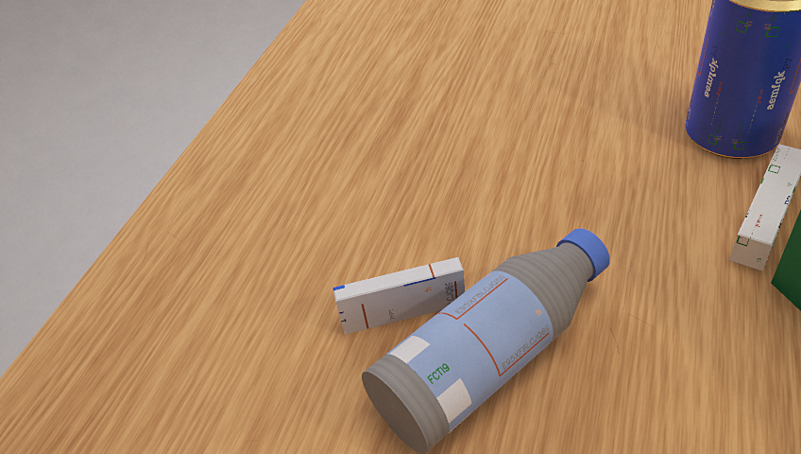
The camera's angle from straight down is 45°.
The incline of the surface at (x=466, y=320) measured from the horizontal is 2°.
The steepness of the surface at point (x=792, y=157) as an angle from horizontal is 0°.
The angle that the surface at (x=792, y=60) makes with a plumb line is 0°.
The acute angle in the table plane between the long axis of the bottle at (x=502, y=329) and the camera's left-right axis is 41°.
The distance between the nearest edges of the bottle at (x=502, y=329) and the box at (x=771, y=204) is 8.1cm.
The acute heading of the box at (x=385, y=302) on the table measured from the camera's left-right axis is 13°.
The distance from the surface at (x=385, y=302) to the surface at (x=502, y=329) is 8.3cm.
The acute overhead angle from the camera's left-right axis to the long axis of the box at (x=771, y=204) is 56°.
